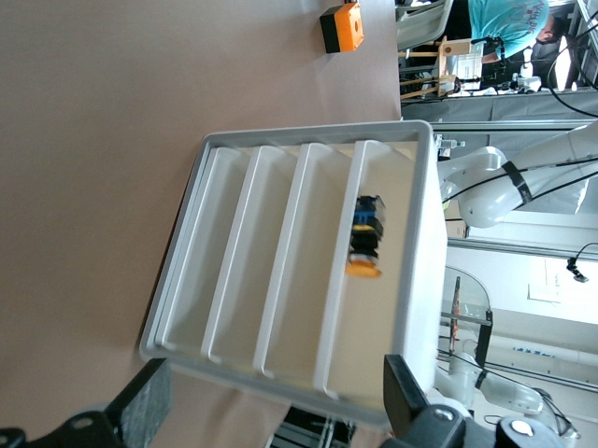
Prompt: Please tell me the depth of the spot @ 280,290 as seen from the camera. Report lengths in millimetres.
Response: 381

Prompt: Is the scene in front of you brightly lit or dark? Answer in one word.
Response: Bright

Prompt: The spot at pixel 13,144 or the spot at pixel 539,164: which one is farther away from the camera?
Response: spot at pixel 539,164

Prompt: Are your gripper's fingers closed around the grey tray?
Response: No, the gripper's fingers are apart and aren't holding the tray.

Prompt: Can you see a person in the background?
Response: Yes, someone in a turquoise shirt.

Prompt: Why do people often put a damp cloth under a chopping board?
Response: It stops the board from slipping while they cut.

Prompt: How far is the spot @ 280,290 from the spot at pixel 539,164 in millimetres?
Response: 813

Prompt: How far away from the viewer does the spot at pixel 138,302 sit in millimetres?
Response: 411

